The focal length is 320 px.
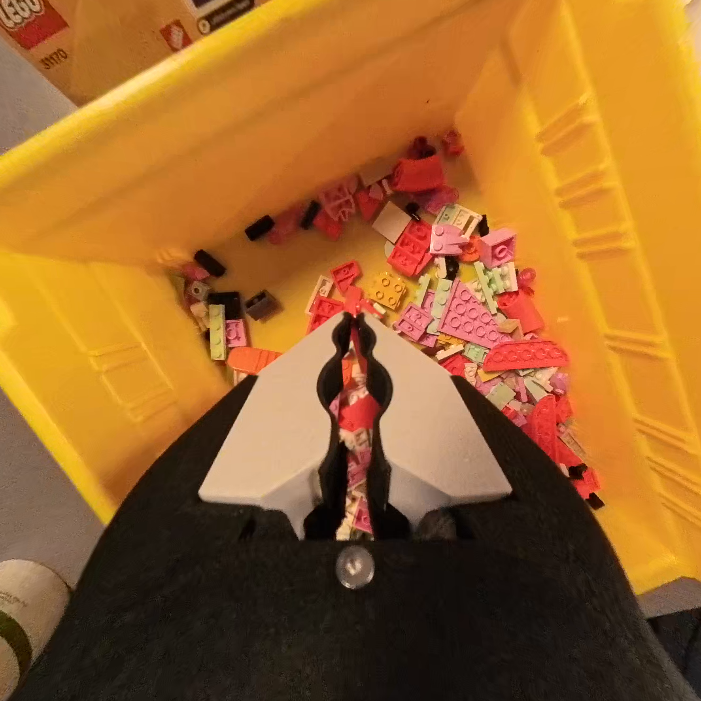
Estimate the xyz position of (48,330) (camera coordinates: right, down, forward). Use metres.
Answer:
(-0.102, -0.007, 0.112)

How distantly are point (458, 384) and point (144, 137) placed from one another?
0.381 ft

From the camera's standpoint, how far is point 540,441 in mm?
190

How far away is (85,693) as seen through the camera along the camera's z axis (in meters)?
0.040

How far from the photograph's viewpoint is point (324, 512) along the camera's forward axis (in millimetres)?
203

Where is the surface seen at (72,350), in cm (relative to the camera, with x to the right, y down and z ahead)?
(-9.8, 0.0, 11.6)

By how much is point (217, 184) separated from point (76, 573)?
0.276 metres

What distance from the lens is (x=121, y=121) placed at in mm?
86

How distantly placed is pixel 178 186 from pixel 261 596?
0.434ft

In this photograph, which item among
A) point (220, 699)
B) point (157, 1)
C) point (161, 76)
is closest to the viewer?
point (220, 699)

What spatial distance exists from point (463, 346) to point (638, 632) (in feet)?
0.473

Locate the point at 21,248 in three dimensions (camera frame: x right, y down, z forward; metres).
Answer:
(-0.112, -0.035, 0.112)

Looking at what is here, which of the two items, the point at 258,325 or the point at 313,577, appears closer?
the point at 313,577

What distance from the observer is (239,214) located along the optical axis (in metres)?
0.163

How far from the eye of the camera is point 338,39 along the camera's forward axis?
0.092m

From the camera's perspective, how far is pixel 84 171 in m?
0.096

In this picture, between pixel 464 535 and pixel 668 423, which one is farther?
pixel 668 423

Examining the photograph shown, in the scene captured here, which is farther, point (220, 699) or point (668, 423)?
point (668, 423)

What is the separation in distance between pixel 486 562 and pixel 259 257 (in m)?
0.178

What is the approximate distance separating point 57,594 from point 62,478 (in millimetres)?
82

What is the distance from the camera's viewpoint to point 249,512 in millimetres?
62

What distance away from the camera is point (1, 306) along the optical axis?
0.102m

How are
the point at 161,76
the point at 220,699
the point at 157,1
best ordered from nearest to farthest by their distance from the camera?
the point at 220,699 < the point at 161,76 < the point at 157,1
